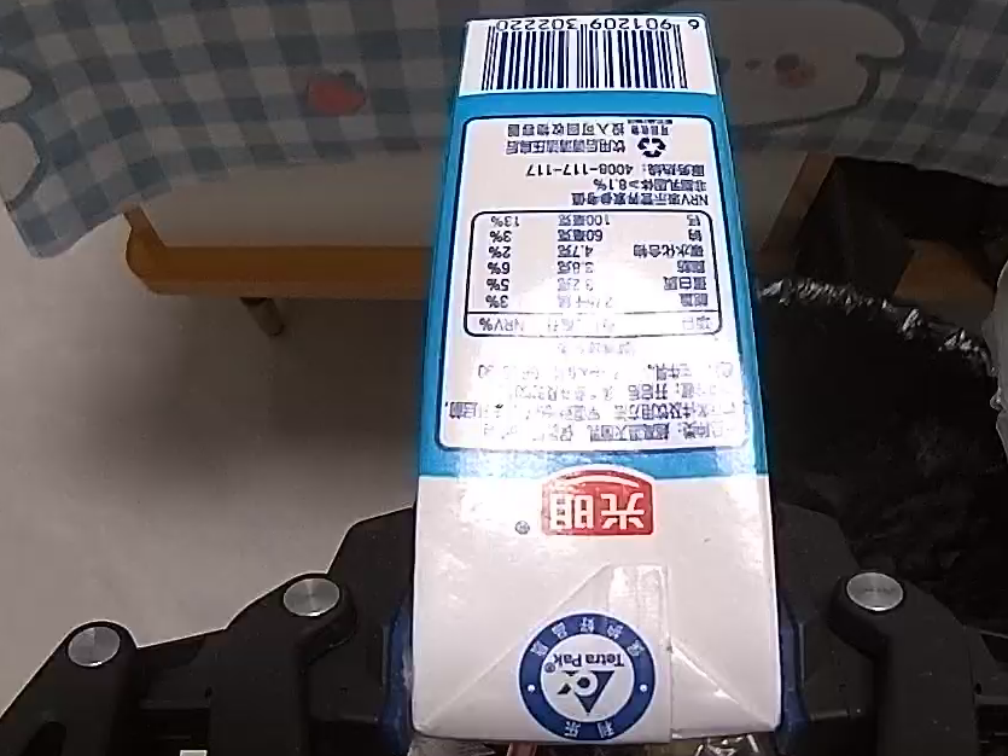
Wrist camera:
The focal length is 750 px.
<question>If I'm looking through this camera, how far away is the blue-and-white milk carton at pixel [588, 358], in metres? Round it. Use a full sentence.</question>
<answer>From the lens, the blue-and-white milk carton at pixel [588, 358] is about 0.09m away.</answer>
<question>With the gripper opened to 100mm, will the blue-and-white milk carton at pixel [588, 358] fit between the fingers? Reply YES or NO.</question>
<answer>YES</answer>
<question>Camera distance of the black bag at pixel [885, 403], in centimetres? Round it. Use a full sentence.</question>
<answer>The depth of the black bag at pixel [885, 403] is 34cm.</answer>
